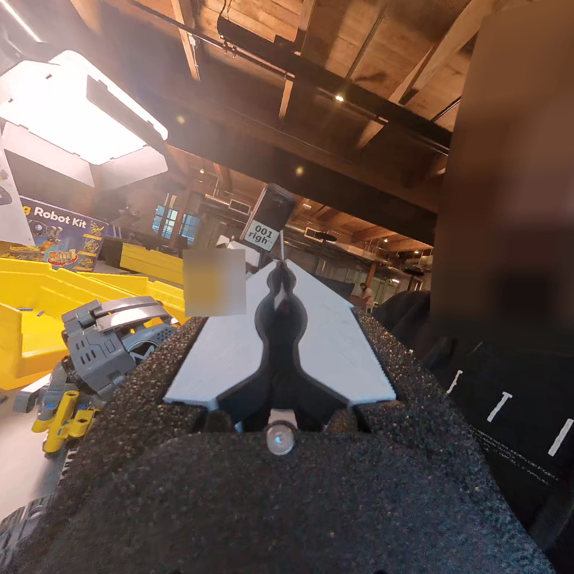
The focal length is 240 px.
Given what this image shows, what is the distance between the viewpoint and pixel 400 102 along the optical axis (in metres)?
2.708

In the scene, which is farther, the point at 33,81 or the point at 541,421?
the point at 33,81

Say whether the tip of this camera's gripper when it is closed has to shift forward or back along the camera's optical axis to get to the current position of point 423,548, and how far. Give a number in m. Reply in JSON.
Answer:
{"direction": "back", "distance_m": 0.114}

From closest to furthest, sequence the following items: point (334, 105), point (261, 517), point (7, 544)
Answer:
point (261, 517)
point (7, 544)
point (334, 105)

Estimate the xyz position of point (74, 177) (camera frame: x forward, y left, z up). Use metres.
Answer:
(0.611, 0.539, 0.277)

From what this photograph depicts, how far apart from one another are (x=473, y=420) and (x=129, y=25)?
4.857 meters

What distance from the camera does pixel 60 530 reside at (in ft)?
0.141

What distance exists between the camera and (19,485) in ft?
0.645

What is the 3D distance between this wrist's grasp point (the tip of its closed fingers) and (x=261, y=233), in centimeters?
18.1

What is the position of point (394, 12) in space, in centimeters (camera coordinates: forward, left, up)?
(210.5, -93.7, 240.3)

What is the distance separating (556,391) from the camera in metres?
0.210

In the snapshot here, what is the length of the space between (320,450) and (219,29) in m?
3.477

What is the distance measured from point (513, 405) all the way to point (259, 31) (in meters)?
3.854

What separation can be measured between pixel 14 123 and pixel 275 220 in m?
0.667

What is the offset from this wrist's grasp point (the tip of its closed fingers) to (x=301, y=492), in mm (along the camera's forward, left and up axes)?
(-108, -3, -52)

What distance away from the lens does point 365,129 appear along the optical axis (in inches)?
137.28

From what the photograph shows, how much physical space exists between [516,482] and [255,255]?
276 millimetres

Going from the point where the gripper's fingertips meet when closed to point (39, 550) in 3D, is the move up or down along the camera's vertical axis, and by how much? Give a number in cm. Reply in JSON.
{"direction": "down", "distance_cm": 5.9}

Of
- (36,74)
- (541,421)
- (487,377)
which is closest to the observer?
(541,421)

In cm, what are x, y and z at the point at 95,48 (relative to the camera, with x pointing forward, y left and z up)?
(312.7, 249.0, 310.0)

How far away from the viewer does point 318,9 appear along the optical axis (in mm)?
2247

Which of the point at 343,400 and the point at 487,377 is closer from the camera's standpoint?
the point at 343,400

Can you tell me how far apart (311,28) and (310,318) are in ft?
11.493

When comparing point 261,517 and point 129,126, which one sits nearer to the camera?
point 261,517

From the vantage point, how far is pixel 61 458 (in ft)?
0.743

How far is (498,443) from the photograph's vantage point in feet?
0.701

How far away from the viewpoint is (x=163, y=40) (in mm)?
3044
